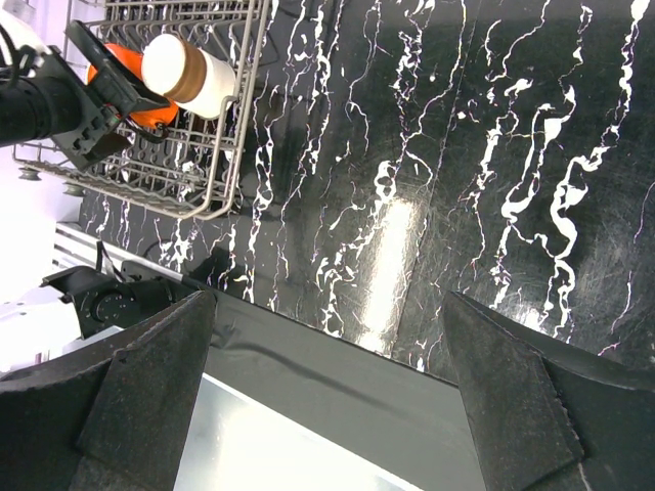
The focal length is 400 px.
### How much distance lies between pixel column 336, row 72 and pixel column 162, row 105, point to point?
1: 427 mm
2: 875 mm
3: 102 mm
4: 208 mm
4: 208 mm

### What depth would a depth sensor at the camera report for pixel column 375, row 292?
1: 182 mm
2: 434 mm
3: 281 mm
2: 434 mm

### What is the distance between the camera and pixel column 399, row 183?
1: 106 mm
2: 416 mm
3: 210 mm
2: 416 mm

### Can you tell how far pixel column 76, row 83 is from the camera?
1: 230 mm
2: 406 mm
2: 406 mm

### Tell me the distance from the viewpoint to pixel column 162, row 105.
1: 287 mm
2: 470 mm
2: 470 mm

